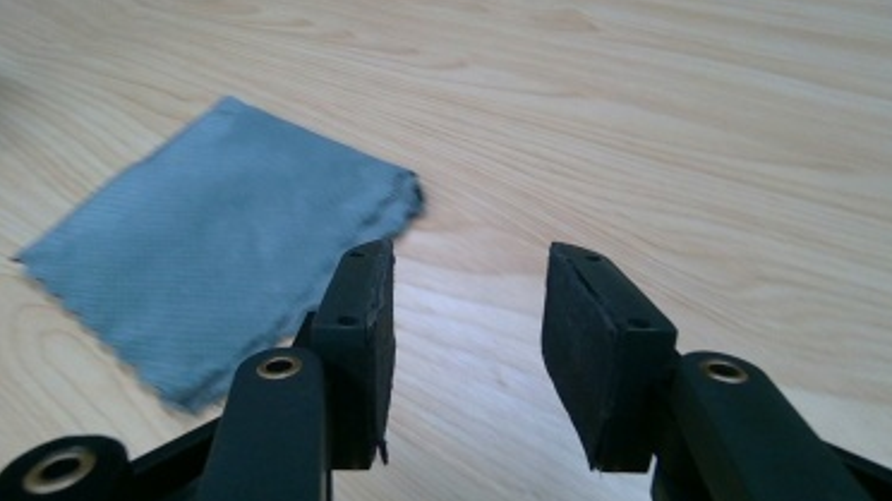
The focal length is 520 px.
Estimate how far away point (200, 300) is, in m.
0.195
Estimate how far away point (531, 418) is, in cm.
15.2
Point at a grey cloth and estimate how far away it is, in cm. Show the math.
Position in the image: (188, 262)
Edge pixels: (103, 340), (328, 142)
Size in pixels = √((328 - 103)² + (340 - 142)²) = 300 px
Actual size ≈ 12.6 cm
Depth = focal length × actual size / size in pixels = 520 × 12.6 / 300 = 21.8 cm
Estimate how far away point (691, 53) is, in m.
0.262
